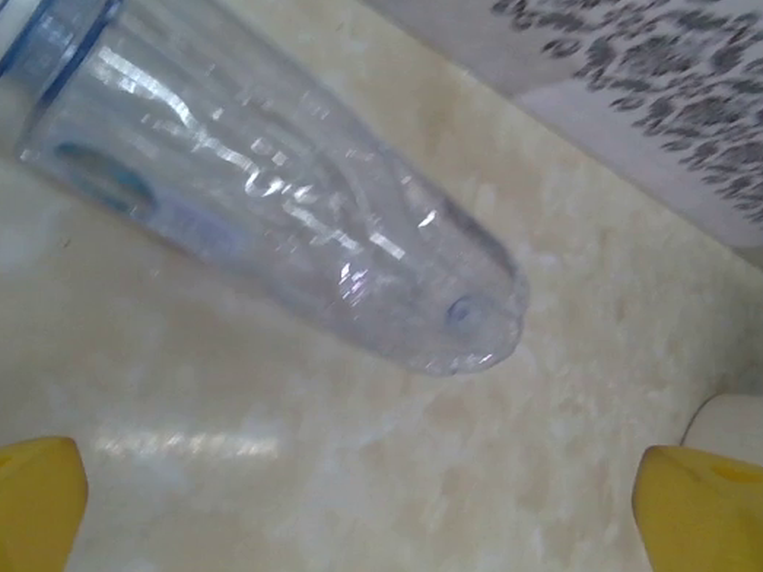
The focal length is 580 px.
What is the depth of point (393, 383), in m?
0.225
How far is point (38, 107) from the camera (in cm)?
12.1
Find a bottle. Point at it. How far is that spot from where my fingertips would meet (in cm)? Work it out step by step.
Where the fingertips would meet: pixel (359, 471), depth ≈ 9.4 cm
Bottle: pixel (171, 117), depth ≈ 13.1 cm
Forward = object depth - fingertip depth = 13.1 - 9.4 = 3.7 cm
Right of the fingertips ≈ -4.3 cm
Down from the fingertips ≈ -6.7 cm
Straight-line distance = sqrt(forward^2 + right^2 + down^2) = sqrt(3.7^2 + (-4.3)^2 + (-6.7)^2) = 8.8 cm
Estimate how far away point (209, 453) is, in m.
0.175
